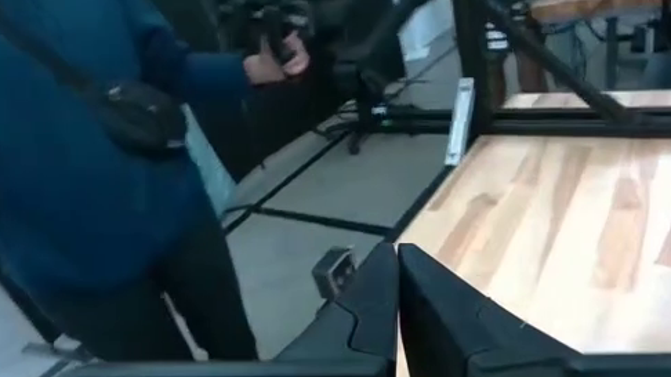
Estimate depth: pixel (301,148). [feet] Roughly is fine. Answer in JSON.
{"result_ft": 12}

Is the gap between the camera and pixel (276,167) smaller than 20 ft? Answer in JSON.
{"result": true}

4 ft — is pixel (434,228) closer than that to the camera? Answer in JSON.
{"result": true}

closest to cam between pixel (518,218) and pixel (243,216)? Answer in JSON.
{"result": "pixel (518,218)"}

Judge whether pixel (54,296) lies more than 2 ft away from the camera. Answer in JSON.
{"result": true}

